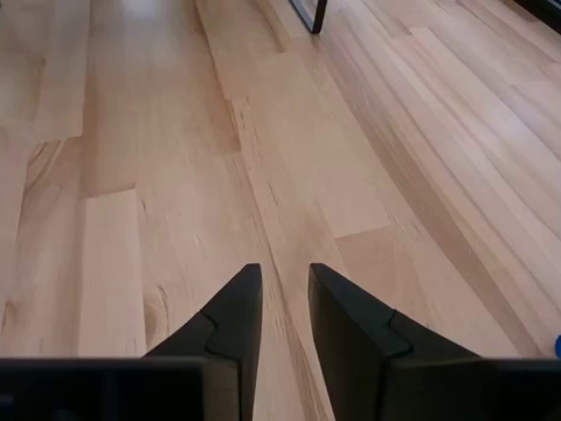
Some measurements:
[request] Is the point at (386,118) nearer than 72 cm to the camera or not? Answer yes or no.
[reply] Yes
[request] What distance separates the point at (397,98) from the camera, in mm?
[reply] 383 mm
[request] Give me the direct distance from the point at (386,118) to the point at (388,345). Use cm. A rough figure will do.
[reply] 33 cm
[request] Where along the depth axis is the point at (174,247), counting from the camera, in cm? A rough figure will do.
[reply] 27 cm
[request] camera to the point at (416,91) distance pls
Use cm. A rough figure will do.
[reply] 39 cm
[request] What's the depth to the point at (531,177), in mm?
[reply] 323 mm
